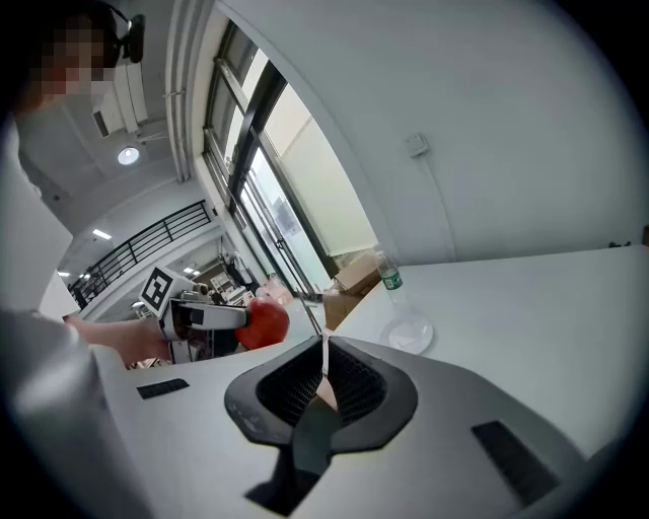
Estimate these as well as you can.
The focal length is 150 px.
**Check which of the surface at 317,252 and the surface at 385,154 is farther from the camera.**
the surface at 317,252

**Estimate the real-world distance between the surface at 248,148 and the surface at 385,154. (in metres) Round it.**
~1.9 metres

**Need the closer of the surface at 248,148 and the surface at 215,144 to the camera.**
the surface at 248,148

